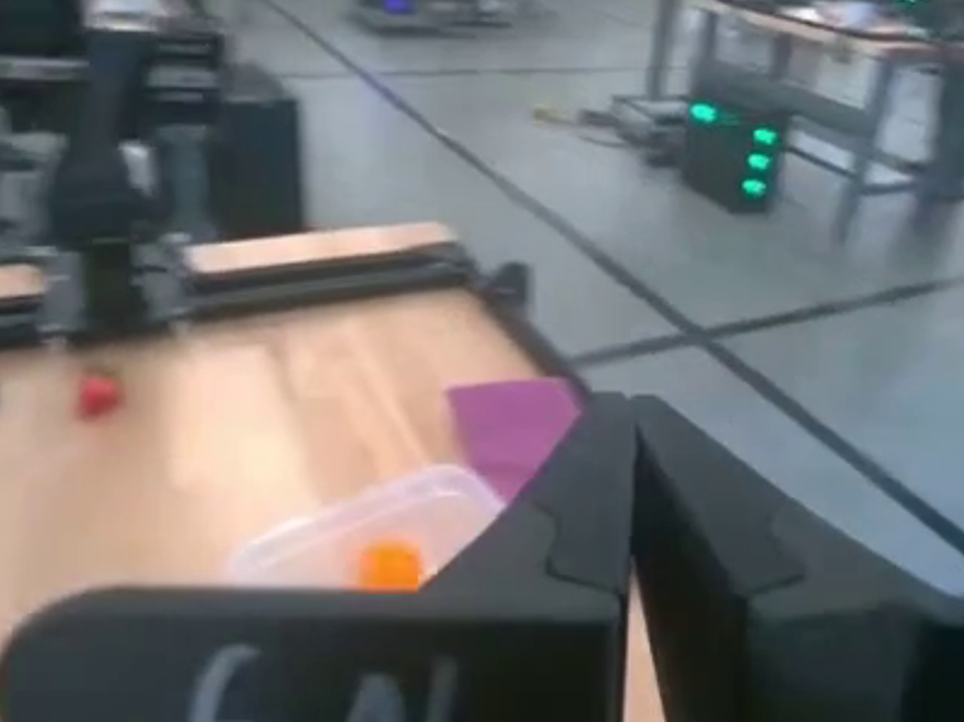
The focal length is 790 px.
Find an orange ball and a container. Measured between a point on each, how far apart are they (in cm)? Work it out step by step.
Orange ball: at (390, 559), depth ~ 48.8 cm
Container: at (433, 508), depth ~ 53.3 cm
Gap in the image plane ~ 2.9 cm
Depth gap = 53.3 - 48.8 = 4.5 cm
Straight-line distance = sqrt(gap in the image plane**2 + depth gap**2) = sqrt(2.9**2 + 4.5**2) = 5.4 cm
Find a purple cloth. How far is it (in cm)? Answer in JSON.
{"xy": [513, 414], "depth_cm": 67.9}
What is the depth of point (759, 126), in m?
3.432
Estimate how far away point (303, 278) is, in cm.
87.1
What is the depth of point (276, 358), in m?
0.753
